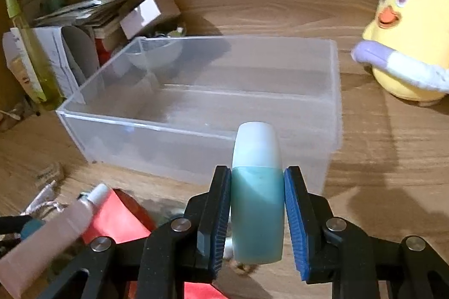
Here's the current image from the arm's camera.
[request] Measure the width of the white cap from the image.
A. 4.6 cm
B. 2.2 cm
C. 0.5 cm
D. 1.0 cm
[reply] B.
[request] Say the depth of the white cap.
A. 12.6 cm
B. 25.4 cm
[reply] A.
[request] From where this photo was taken, how far away is the yellow chick plush?
A. 21.7 cm
B. 46.6 cm
[reply] A.
